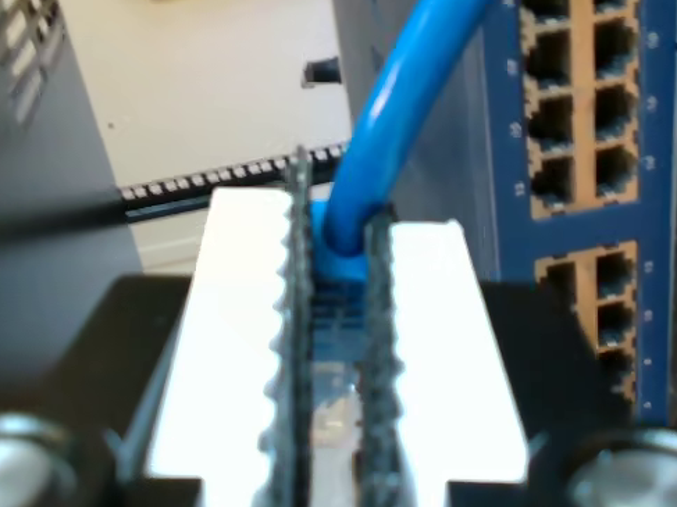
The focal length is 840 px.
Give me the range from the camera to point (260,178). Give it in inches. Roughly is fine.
35 in
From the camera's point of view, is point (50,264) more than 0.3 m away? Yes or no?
yes
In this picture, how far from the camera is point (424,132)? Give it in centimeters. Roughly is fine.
25 cm
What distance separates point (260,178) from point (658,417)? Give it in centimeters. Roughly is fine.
69 cm
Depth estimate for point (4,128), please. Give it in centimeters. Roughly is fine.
36 cm
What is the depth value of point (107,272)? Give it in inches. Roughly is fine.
20 in
